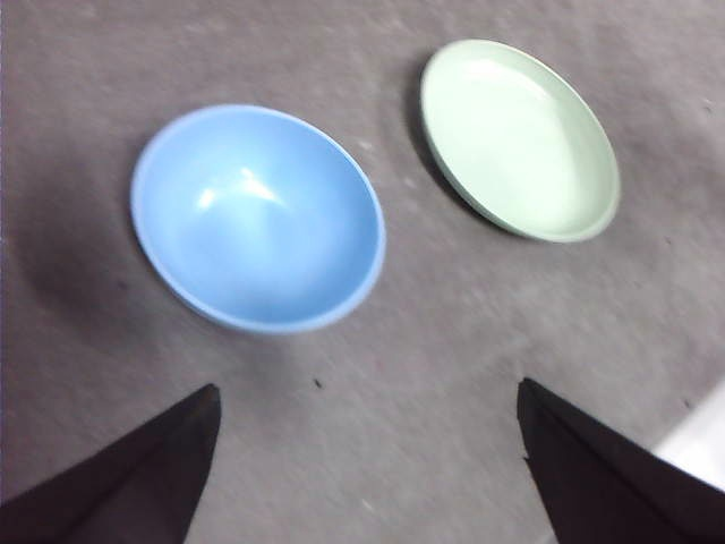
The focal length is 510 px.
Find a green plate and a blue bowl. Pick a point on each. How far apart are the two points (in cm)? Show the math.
Green plate: at (517, 141), depth ≈ 47.3 cm
Blue bowl: at (257, 218), depth ≈ 32.8 cm
Offset in the image plane ≈ 22.3 cm
Depth offset = 47.3 − 32.8 = 14.5 cm
Distance = √(offset in the image plane² + depth offset²) = √(22.3² + 14.5²) = 26.6 cm
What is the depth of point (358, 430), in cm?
31.2
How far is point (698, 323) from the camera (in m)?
0.48
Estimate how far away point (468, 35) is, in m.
0.51
